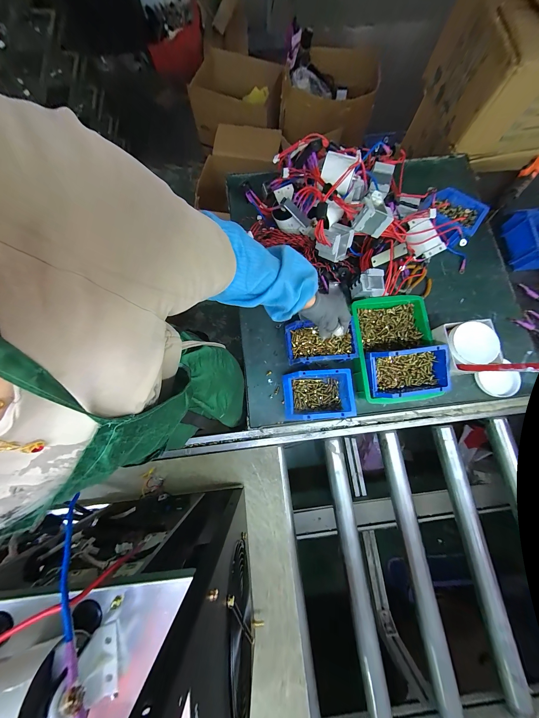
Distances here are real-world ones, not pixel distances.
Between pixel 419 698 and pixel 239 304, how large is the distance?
37.31 inches

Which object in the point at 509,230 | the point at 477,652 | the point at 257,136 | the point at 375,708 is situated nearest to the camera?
the point at 375,708

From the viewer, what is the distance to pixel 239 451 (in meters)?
0.586

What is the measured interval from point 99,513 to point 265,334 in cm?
54.4

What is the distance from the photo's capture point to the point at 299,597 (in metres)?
0.523

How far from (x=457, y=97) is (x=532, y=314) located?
80.5 cm

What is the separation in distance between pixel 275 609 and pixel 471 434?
944 mm

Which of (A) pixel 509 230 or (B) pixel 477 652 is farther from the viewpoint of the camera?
(B) pixel 477 652

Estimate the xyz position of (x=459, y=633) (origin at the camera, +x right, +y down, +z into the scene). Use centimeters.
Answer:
(73.2, 105.5, 90.5)

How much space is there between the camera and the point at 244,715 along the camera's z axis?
0.302m

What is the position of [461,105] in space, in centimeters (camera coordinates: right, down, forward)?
(66.1, -87.2, 81.0)

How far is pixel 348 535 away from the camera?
1.858ft

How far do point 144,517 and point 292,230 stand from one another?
77.5cm

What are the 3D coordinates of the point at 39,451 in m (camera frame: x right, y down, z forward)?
(-0.174, 0.070, 0.178)

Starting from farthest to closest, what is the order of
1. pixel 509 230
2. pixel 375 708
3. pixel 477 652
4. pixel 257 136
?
pixel 257 136, pixel 477 652, pixel 509 230, pixel 375 708

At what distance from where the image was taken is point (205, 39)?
4.986 feet

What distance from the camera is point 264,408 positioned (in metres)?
0.585

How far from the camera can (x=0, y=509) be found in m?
0.181

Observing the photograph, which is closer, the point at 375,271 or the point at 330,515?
the point at 375,271

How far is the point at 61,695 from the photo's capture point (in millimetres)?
190

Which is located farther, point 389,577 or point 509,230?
point 389,577

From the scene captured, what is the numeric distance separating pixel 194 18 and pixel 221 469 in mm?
2655

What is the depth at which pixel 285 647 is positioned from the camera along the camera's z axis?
0.493 metres
